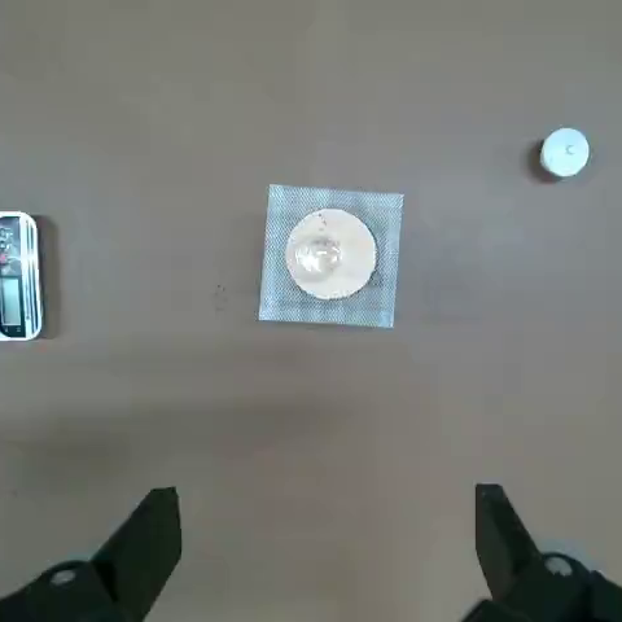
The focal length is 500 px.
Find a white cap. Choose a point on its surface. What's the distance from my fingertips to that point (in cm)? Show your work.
Where the fingertips would meet: pixel (331, 488), depth ≈ 15.6 cm
White cap: pixel (566, 149), depth ≈ 54.5 cm
Ahead = object depth − fingertip depth = 54.5 − 15.6 = 38.9 cm
Right of the fingertips ≈ 23.5 cm
Down from the fingertips ≈ -23.3 cm
Distance = √(ahead² + right² + down²) = √(38.9² + 23.5² + (-23.3)²) = 51.1 cm
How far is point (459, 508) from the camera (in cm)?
61.4
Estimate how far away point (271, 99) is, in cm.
58.0
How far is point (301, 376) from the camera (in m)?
0.603
